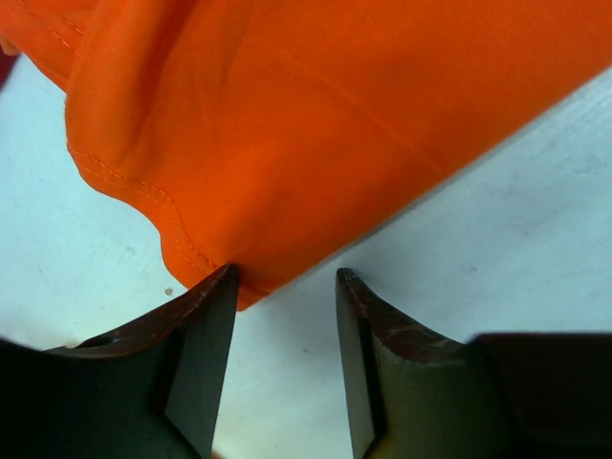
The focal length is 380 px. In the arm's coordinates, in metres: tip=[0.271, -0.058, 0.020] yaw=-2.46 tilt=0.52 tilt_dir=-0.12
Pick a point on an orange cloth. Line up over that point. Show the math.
Orange cloth: pixel (269, 128)
Where the gripper would land: (287, 272)
Gap right in the image: about -0.006 m
Gap up in the image: about 0.058 m
Image right, in the arm's axes = (cos(yaw), sin(yaw)) = (cos(-2.46), sin(-2.46)) = (-0.777, -0.630)
Image up, in the arm's axes = (-sin(yaw), cos(yaw)) = (0.630, -0.777)
Move = gap right * image right + gap up * image up = -0.006 * (-0.777, -0.630) + 0.058 * (0.630, -0.777) = (0.041, -0.041) m
New position = tip + move = (0.271, -0.058) + (0.041, -0.041) = (0.312, -0.099) m
Distance to move = sqrt(0.041^2 + (-0.041)^2) = 0.058 m
Lined up to begin with (within 0.02 m)? 0.058 >= 0.02, so no
